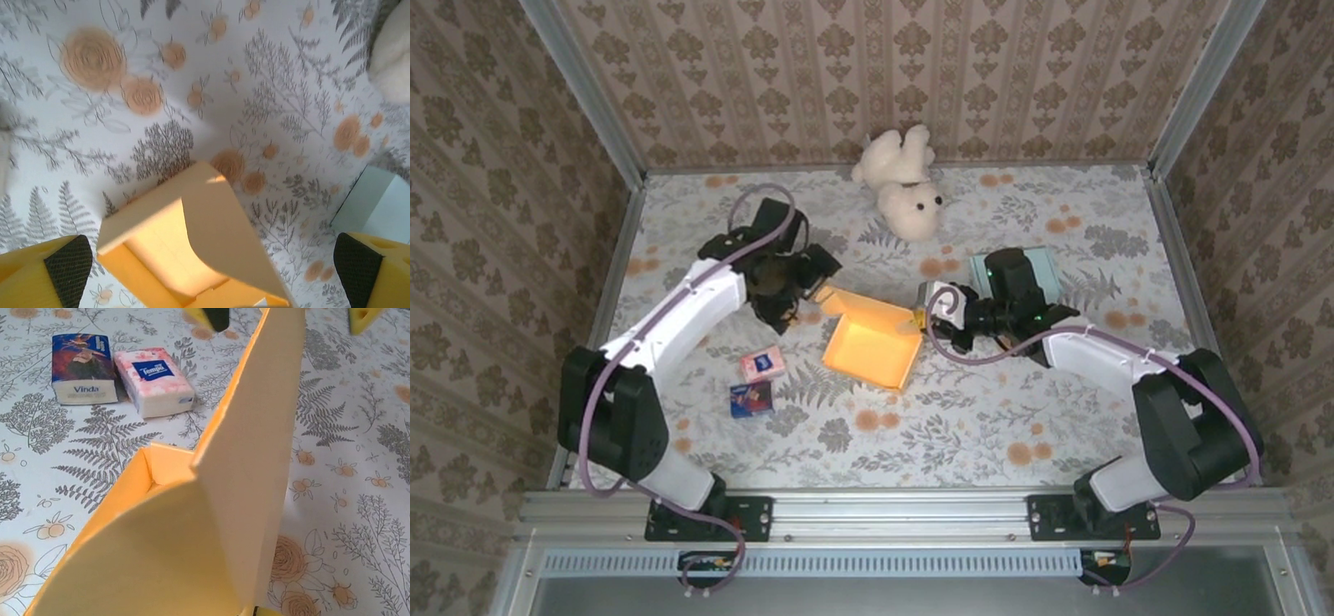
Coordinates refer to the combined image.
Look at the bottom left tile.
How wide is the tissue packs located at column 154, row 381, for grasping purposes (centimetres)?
About 5.4 centimetres.
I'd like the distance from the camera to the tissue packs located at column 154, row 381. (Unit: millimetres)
That's 300 millimetres.
